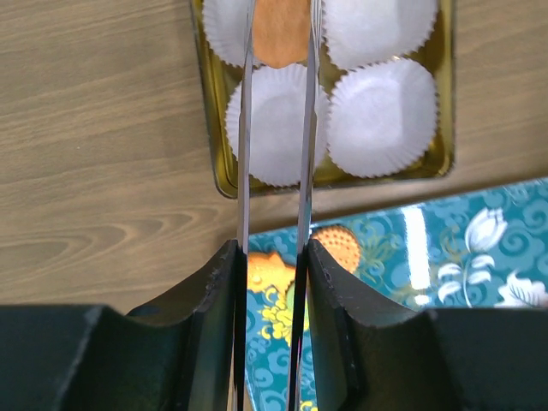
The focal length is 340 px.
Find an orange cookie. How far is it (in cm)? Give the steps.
Position in the image: (267, 269)
Endpoints: (270, 253), (271, 285)
Span in pixels = √((271 - 270)² + (285 - 253)²) = 32 px
True span ≈ 2.9 cm
Distance = focal length · true span / span in pixels = 340 · 2.9 / 32 = 30.8 cm
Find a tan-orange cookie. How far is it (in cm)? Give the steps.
Position in the image: (339, 241)
Endpoints: (324, 227), (359, 261)
Span in pixels = √((359 - 324)² + (261 - 227)²) = 49 px
True span ≈ 4.3 cm
Distance = focal length · true span / span in pixels = 340 · 4.3 / 49 = 29.8 cm
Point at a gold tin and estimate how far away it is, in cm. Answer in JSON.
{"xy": [221, 77], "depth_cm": 24.4}
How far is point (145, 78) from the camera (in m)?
0.27
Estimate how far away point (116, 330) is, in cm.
4.2
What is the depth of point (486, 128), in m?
0.28
